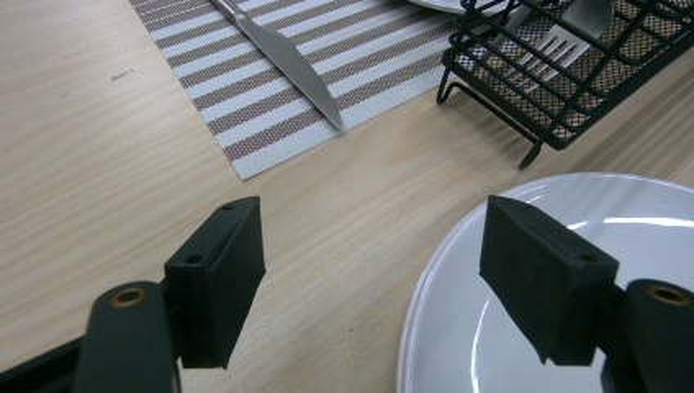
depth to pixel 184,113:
208 millimeters
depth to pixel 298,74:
222 millimeters
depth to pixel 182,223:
170 millimeters
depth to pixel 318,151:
196 millimeters
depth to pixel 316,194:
182 millimeters
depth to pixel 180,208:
175 millimeters
